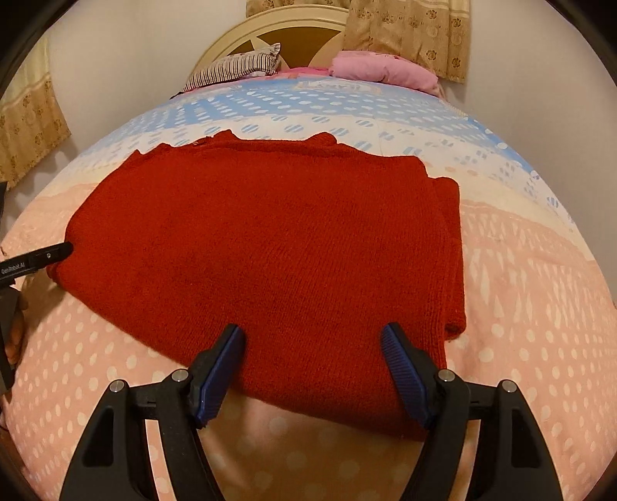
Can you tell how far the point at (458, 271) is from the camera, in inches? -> The camera is 5.2in from the point at (458, 271).
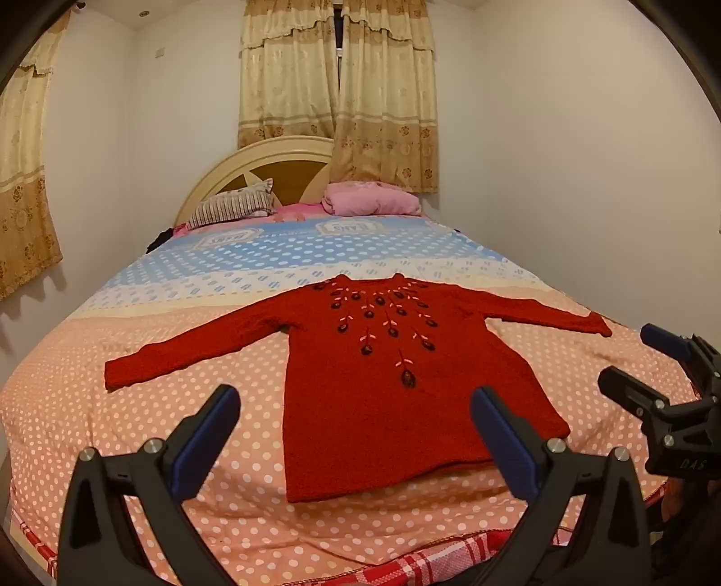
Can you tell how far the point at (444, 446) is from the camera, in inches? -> The camera is 10.6in from the point at (444, 446).
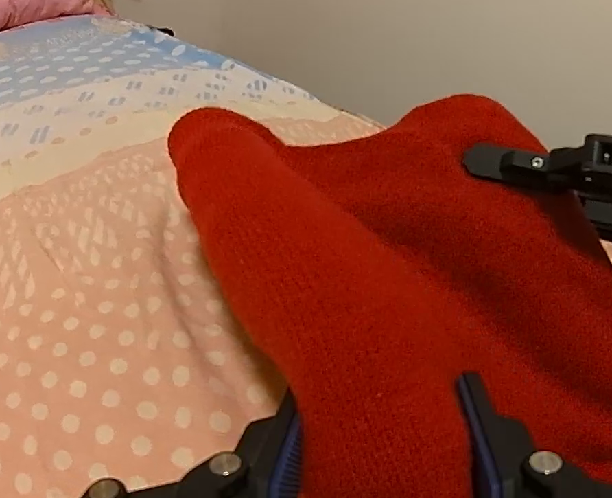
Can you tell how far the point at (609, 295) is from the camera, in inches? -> The camera is 6.0in from the point at (609, 295).
